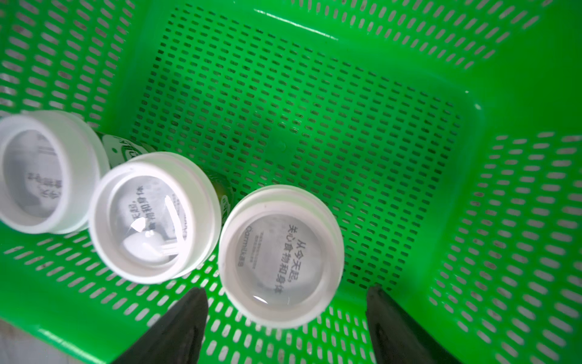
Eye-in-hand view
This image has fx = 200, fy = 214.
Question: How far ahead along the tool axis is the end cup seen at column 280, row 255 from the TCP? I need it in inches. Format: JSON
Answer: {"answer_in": 0.9}

